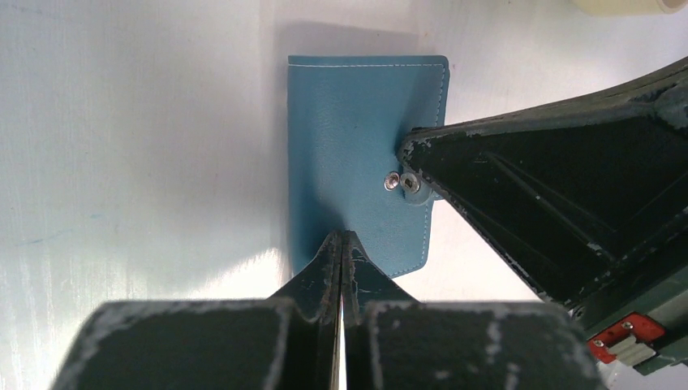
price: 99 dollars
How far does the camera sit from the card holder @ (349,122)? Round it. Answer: Maybe 13 cm.
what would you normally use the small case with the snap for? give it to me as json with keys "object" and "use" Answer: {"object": "small wallet or card holder", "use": "keeping cards or other small flat items together"}
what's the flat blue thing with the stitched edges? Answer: it looks like a small wallet or card holder.
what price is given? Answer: the price given is 99 dollars.
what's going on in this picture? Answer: a dark gripper is reaching toward a small blue wallet-like case with a snap flap, lying on a pale, shiny surface.
